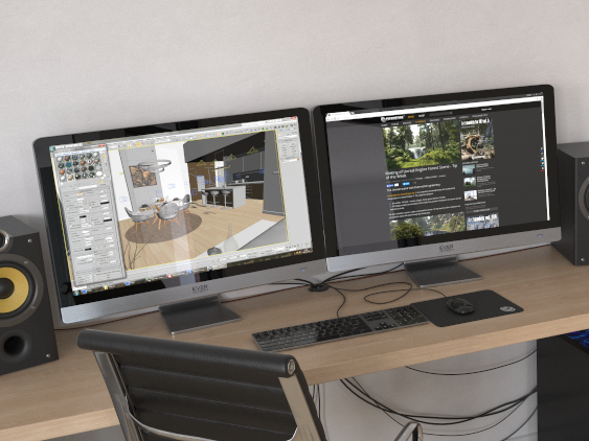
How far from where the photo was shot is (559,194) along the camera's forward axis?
2689mm

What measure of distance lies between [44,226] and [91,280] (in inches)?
9.4

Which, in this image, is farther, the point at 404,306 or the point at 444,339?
the point at 404,306

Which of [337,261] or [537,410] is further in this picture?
[537,410]

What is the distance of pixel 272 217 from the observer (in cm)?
251

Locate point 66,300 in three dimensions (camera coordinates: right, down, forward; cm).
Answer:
(-56, 20, 234)

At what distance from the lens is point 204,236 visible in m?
2.45

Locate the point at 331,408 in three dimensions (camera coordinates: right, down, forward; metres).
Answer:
(0.11, 0.58, 2.84)

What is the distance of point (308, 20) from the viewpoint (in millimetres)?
2562

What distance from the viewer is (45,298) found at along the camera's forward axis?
7.44 ft

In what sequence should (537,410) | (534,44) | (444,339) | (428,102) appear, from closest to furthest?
(444,339), (428,102), (534,44), (537,410)

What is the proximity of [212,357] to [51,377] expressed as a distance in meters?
0.73

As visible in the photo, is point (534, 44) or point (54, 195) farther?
point (534, 44)

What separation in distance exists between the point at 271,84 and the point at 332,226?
43 cm

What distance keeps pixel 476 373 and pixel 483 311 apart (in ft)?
2.10

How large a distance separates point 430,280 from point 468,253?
26cm

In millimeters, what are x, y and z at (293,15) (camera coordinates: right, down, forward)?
(-2, -560, 2548)

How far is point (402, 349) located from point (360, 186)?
1.83 feet

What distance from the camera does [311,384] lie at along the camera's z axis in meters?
2.14

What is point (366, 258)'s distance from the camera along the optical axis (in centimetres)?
260

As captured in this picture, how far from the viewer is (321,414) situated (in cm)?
283

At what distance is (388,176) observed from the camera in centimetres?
258

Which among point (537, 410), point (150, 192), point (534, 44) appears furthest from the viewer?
point (537, 410)
